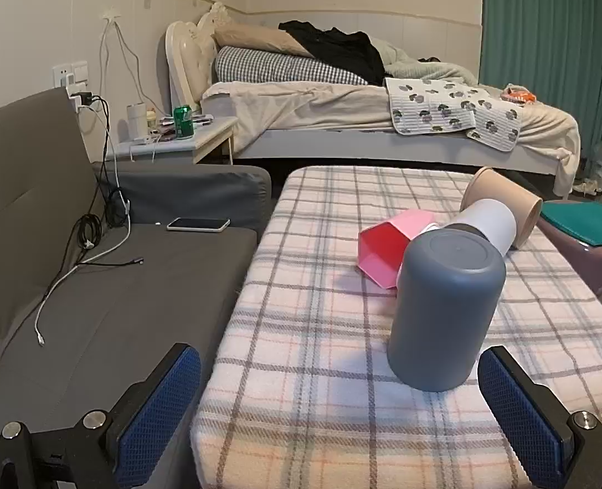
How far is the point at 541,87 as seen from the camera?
2.45 metres

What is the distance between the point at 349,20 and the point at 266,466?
307.2 cm

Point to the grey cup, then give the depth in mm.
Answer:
(443,310), 184 mm

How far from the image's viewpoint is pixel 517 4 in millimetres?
2086

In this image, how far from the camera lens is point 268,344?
0.27 m

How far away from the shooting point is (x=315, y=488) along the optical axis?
0.16 m

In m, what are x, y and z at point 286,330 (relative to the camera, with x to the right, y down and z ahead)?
(-0.013, 0.072, 0.282)

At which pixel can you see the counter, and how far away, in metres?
(329, 404), 0.215 metres

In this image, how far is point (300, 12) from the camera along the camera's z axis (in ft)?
7.99

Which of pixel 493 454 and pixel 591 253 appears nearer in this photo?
pixel 493 454

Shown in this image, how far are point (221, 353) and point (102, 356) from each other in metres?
0.39

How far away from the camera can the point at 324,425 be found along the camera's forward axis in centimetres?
20.1

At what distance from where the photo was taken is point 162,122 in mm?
1272

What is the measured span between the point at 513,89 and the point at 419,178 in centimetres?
166.9

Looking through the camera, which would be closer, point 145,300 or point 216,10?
point 145,300

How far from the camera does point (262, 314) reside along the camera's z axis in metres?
0.30

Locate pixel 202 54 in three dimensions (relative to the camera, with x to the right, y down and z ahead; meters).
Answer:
(-0.531, -0.974, 1.518)

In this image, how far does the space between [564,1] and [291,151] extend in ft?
10.64

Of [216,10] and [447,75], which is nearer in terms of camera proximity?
[447,75]
